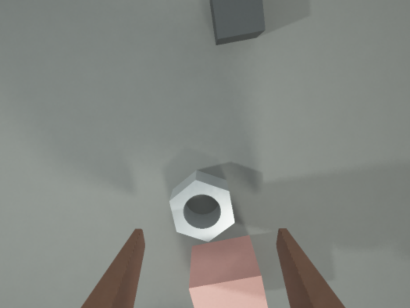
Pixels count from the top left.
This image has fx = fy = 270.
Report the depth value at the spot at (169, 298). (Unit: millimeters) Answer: 179 millimeters.
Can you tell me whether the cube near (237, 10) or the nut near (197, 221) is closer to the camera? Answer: The cube.
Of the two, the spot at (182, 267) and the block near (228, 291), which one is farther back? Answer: The spot at (182, 267).
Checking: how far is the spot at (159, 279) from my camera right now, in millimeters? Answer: 175 millimeters.
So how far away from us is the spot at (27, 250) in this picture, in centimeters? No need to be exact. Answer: 17 centimeters.
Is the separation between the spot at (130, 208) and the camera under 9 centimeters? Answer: No.
